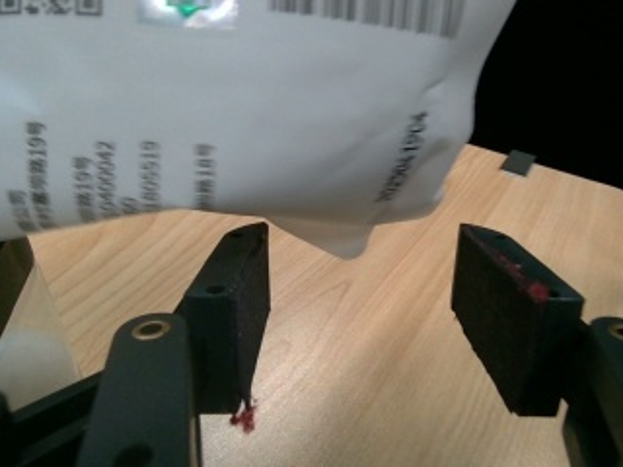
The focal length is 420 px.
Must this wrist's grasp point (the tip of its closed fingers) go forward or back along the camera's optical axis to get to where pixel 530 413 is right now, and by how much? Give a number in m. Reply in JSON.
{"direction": "back", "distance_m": 0.040}

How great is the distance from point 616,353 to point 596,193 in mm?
312

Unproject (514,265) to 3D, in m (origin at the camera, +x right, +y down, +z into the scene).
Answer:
(0.039, 0.006, 0.080)

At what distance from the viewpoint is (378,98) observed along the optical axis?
6.6 cm

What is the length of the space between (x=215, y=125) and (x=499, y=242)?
63 mm

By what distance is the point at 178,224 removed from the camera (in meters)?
0.245

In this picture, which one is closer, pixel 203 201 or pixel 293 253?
pixel 203 201

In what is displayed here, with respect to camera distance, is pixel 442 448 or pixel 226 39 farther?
pixel 442 448

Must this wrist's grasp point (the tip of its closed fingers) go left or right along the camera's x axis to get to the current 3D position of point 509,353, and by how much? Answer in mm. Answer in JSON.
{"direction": "right", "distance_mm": 24}

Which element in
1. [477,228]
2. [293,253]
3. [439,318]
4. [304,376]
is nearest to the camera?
[477,228]

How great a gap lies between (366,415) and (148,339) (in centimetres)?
11.5

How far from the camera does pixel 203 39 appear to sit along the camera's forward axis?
0.060 m

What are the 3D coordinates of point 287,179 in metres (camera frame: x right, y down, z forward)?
(-0.004, -0.009, 0.068)

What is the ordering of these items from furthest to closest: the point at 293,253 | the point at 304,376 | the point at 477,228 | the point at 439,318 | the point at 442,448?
the point at 293,253, the point at 439,318, the point at 304,376, the point at 442,448, the point at 477,228

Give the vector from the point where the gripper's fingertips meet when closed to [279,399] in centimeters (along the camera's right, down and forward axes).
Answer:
(-2.4, 5.4, 4.3)

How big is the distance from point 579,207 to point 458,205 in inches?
3.64

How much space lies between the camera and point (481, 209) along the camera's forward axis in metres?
0.281

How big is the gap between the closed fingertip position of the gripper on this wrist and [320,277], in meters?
0.102

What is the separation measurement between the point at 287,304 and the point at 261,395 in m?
0.049

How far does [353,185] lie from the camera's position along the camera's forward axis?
73mm

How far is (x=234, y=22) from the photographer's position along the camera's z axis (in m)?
0.060

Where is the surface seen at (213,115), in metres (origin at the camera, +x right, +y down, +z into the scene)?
(-0.014, -0.017, 0.063)

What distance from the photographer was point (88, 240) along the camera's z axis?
0.744 ft

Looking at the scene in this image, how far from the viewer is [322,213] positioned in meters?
0.077

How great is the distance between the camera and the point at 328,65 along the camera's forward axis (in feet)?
0.207

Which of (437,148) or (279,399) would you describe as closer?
(437,148)
